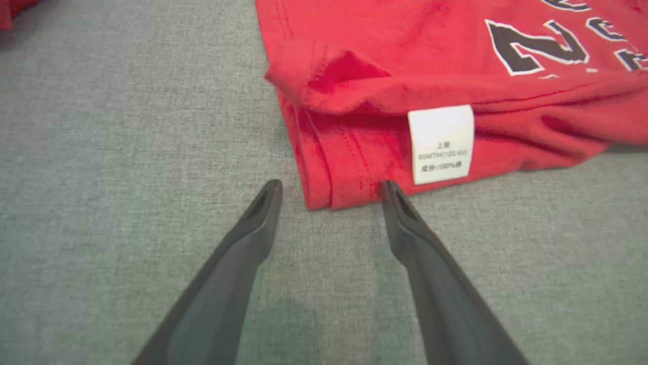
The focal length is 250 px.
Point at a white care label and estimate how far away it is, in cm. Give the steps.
Location: (440, 144)
Edge pixels: (440, 108), (446, 180)
Size in pixels = √((446 − 440)² + (180 − 108)²) = 72 px
Physical size ≈ 3.1 cm
Distance = focal length × physical size / size in pixels = 250 × 3.1 / 72 = 10.8 cm
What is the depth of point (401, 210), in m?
0.086
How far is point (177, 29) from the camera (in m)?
0.140
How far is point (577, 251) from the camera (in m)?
0.112
